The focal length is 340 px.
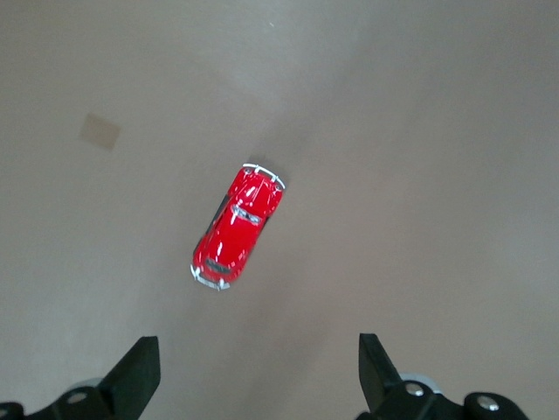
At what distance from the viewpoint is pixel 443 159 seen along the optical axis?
0.344 meters

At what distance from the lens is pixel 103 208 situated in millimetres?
300

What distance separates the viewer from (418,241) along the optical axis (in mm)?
352

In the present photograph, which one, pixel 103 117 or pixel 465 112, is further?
pixel 465 112

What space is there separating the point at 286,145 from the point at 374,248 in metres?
0.136

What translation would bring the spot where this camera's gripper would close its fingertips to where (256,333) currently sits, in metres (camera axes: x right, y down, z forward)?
(-0.016, 0.057, 0.173)

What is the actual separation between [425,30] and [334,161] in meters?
0.154

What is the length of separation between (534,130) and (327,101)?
229 mm

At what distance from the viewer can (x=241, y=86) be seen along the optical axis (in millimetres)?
305

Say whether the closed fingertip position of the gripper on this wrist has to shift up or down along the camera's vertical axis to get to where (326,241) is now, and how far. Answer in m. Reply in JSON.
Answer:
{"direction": "up", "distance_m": 0.035}

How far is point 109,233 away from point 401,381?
0.905 ft

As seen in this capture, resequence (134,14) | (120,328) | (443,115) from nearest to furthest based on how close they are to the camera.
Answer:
1. (134,14)
2. (120,328)
3. (443,115)

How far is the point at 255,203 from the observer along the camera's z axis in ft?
0.963

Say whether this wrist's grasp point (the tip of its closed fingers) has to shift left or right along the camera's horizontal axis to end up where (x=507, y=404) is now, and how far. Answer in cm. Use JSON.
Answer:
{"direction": "right", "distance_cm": 7.3}

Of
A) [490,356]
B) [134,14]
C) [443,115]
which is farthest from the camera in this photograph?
[490,356]

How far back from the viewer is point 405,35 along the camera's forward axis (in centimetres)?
32.2

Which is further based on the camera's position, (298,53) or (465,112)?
(465,112)

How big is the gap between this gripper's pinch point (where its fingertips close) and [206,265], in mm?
145

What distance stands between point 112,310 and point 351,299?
23.2 centimetres

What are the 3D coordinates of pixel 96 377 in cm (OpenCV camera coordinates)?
(-17.6, 15.5, 31.8)

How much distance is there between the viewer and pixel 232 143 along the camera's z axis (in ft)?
1.019

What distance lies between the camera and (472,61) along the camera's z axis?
33.6cm

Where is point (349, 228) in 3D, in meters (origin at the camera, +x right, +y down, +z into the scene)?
(0.067, 0.015, 0.338)

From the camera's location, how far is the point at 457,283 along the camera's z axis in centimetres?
36.5

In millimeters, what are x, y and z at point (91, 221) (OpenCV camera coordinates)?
(-170, 7, 300)

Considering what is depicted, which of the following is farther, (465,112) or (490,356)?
(490,356)

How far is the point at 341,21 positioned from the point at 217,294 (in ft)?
0.923
